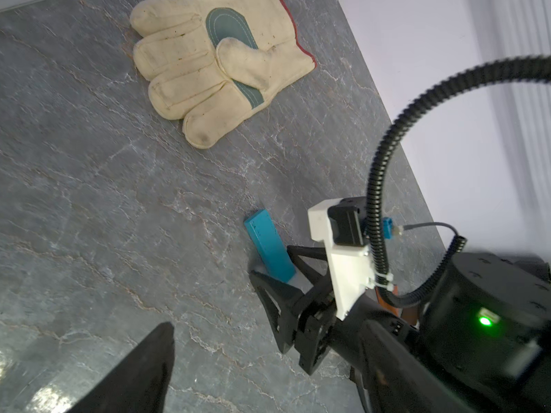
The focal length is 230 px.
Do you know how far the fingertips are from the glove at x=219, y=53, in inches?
10.1
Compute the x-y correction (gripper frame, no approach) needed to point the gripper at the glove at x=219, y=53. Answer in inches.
1.8 to the left and 4.3 up
